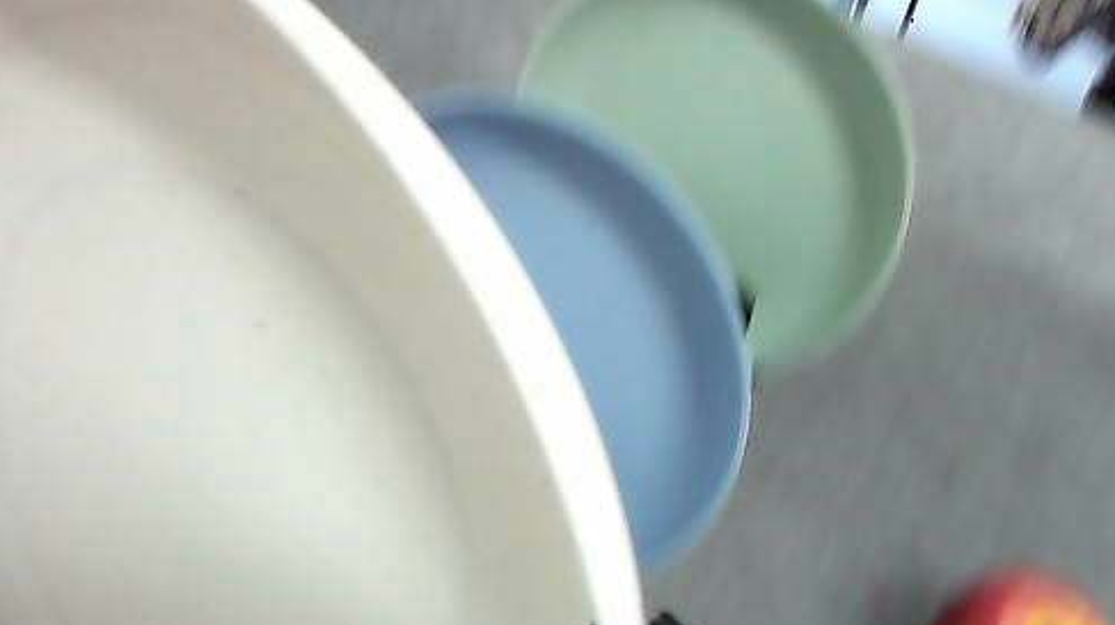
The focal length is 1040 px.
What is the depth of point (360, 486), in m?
0.152
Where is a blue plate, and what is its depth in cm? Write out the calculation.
Position in the image: (635, 287)
Edge pixels: (535, 106), (723, 496)
Size in pixels = sqrt((723 - 535)^2 + (496 - 106)^2) = 433 px
Physical size ≈ 15.3 cm
Distance = focal length * physical size / size in pixels = 1040 * 15.3 / 433 = 36.7 cm
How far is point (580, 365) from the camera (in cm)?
40.9
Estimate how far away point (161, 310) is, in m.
0.158
